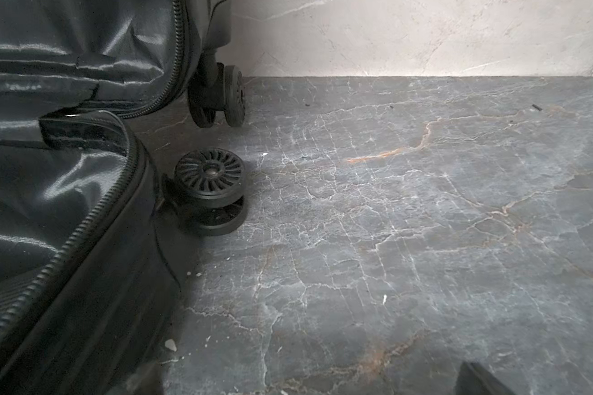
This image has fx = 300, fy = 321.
Can I get the width of the wheel near (210, 170)? A rough figure will do. Answer in a sentence. Answer: In reality, the wheel near (210, 170) is 5 cm wide.
